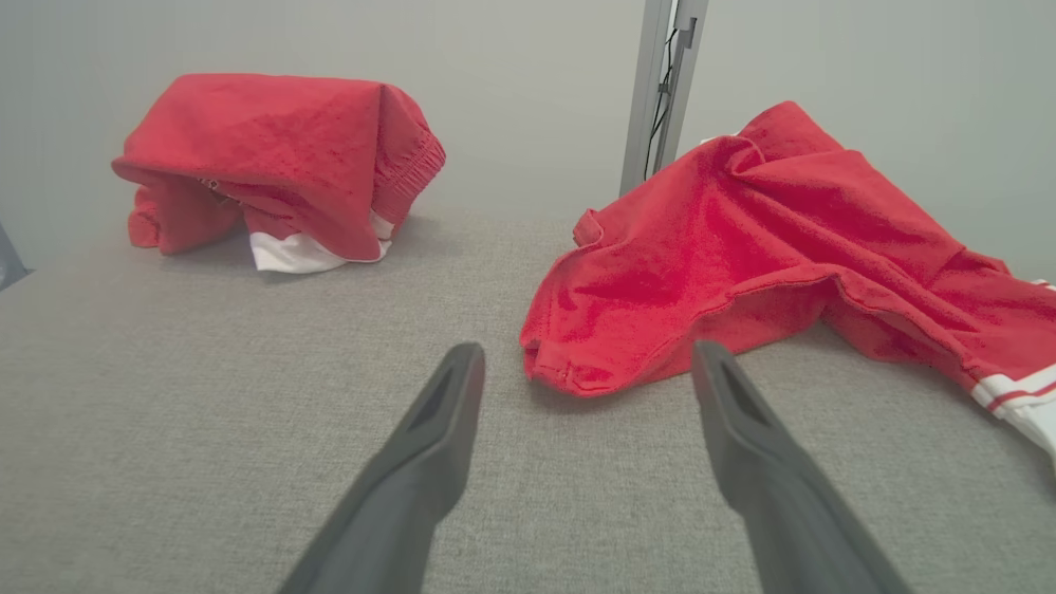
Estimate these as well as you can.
Jaw opening for the red fabric at (x=289, y=152) (centimetres)?
9.1
Estimate the actual length of the red fabric at (x=289, y=152). (Unit: centimetres)
16.7
